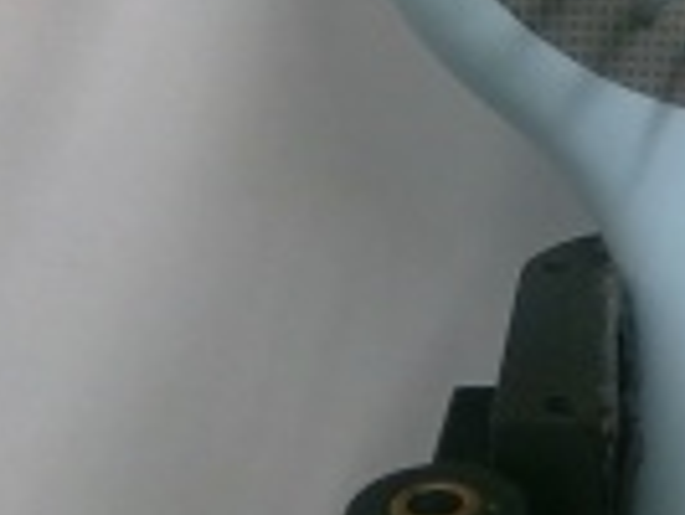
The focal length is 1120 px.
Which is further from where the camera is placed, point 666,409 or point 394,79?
point 394,79

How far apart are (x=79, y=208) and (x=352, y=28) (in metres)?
0.041

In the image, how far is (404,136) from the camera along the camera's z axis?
5.71 inches

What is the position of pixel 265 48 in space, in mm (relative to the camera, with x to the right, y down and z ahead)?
(-9, -27, 152)

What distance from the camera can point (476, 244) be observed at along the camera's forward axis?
140 millimetres

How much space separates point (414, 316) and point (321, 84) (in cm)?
3.3

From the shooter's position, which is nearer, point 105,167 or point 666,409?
point 666,409

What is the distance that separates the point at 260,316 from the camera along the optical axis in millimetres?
146

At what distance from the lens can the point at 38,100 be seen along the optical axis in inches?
6.28

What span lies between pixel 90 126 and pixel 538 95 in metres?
0.085

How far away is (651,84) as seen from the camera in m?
0.082

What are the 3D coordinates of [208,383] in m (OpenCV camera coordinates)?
(-0.015, 0.016, 0.146)

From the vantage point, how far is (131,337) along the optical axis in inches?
5.91

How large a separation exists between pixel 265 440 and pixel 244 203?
3.0cm

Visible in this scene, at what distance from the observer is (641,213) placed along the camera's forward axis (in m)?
0.085

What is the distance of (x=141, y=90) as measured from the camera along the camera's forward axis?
156mm

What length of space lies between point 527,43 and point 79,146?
0.086 metres

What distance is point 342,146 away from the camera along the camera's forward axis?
14.7 cm

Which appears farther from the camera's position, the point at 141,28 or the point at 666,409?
the point at 141,28

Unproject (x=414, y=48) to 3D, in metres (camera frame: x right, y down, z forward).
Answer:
(0.010, -0.027, 0.147)
